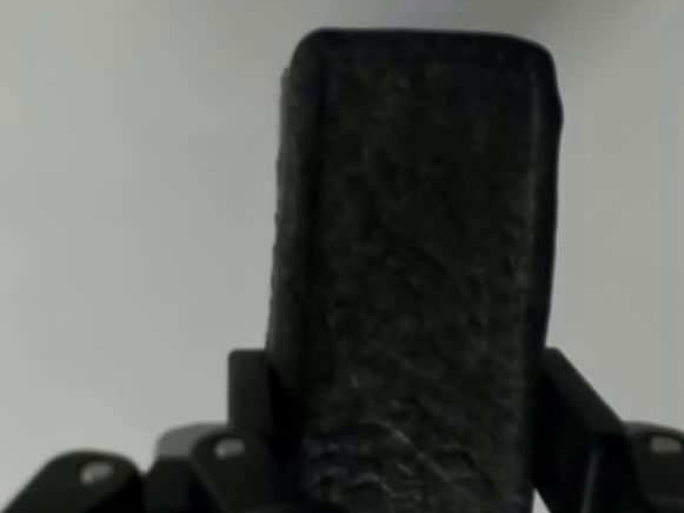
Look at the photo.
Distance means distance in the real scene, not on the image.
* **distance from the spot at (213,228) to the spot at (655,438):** 0.208 m.
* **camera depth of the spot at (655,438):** 0.132 m.
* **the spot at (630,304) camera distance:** 0.337 m.
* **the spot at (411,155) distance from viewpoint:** 0.151 m.
